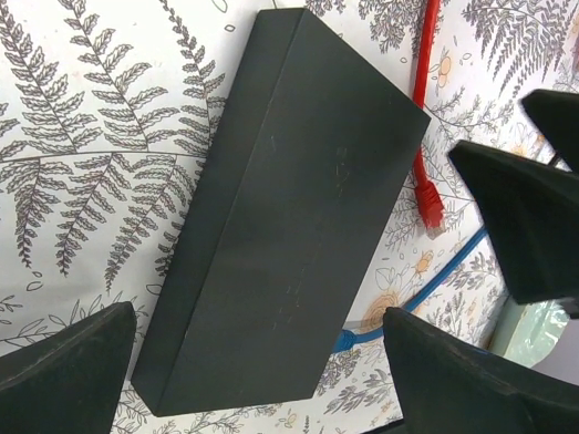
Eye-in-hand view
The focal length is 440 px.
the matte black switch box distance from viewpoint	17 centimeters
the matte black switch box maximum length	16 centimeters
